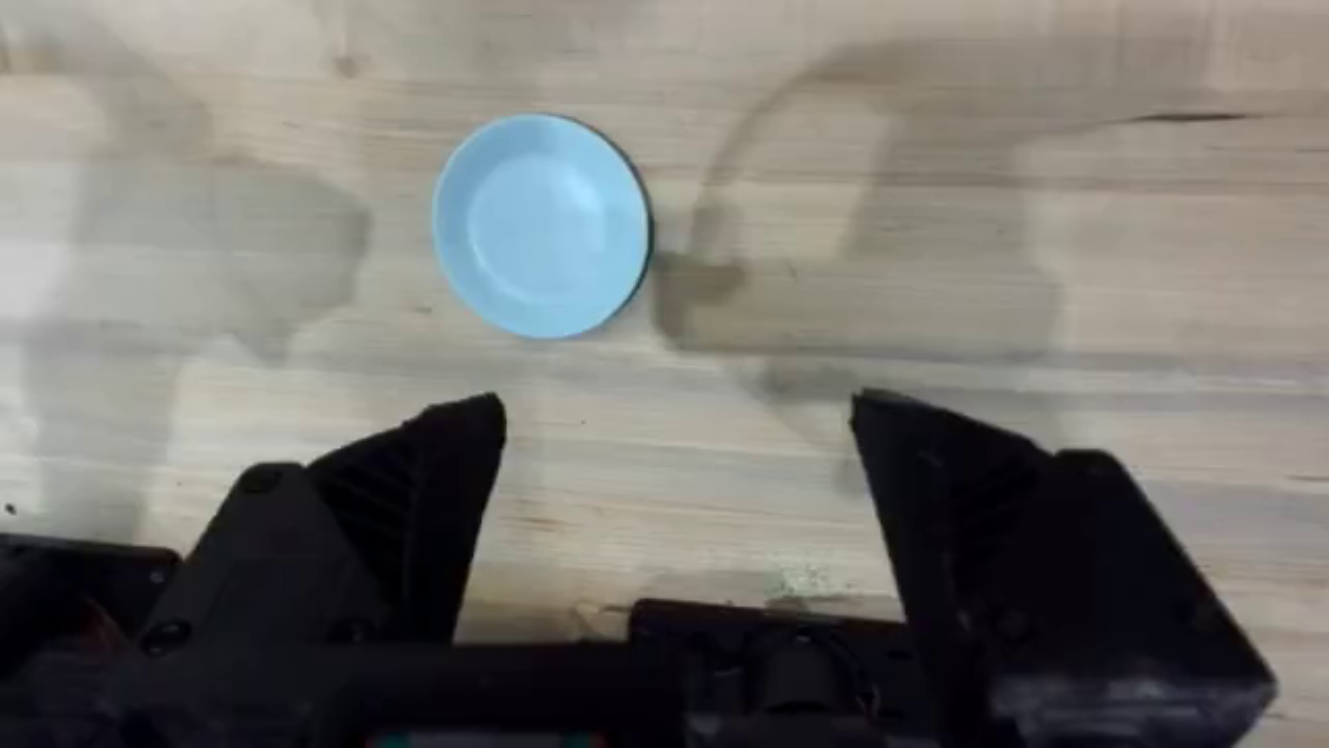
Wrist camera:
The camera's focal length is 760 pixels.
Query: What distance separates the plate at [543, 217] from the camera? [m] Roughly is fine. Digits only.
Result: 0.39
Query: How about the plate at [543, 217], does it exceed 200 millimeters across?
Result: no
